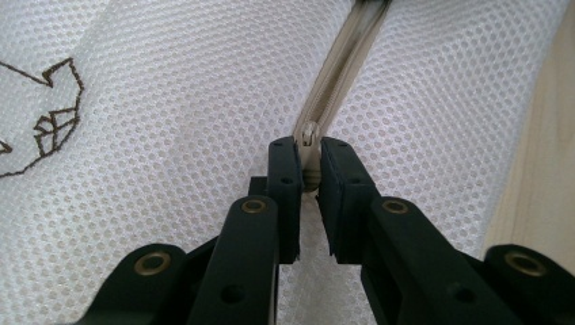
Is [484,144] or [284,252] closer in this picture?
[284,252]

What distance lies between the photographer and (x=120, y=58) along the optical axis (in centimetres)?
13.8

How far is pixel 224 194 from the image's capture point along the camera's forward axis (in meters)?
0.11

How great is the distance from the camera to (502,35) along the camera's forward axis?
12.8 centimetres

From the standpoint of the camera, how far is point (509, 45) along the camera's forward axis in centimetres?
12.8

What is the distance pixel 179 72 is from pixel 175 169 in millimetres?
41

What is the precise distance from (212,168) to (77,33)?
0.10m

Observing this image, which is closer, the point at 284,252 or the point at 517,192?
the point at 284,252

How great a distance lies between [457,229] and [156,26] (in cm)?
15.7

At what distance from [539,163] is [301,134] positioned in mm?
106

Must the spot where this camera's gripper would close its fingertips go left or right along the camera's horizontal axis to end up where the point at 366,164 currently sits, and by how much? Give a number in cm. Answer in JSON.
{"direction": "right", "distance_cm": 2.0}

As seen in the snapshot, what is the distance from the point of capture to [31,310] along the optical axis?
0.12 metres

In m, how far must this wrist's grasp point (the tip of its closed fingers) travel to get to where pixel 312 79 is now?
0.04

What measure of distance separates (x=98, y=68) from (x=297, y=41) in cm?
9.4

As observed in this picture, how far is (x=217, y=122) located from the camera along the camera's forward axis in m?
0.12

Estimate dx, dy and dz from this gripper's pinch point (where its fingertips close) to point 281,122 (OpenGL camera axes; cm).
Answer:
(-1.2, 1.8, -0.7)

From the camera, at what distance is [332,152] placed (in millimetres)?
90

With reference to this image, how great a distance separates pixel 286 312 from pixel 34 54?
6.39 inches

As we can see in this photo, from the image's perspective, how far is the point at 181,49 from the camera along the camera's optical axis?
0.12 meters

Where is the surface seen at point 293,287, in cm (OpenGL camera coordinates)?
(0.2, -4.5, -10.6)

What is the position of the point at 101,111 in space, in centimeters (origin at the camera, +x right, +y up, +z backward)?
(-8.3, 2.3, -13.0)

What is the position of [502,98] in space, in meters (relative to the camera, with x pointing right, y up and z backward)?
(0.096, 0.029, -0.130)

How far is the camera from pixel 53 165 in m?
0.13

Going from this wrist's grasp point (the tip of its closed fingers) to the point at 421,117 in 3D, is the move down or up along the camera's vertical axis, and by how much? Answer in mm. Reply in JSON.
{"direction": "up", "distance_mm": 22}

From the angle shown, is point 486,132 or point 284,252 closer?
point 284,252
